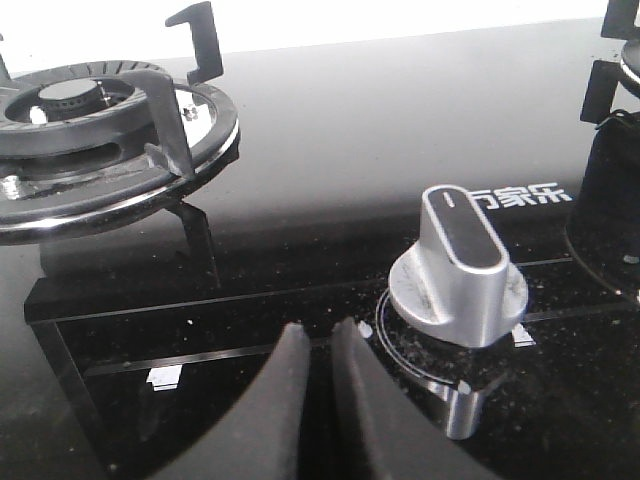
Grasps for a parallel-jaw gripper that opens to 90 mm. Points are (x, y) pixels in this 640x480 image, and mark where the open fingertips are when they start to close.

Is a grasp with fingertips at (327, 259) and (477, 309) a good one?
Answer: No

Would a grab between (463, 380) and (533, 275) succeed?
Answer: Yes

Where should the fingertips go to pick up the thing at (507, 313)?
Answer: [[355, 288], [565, 314]]

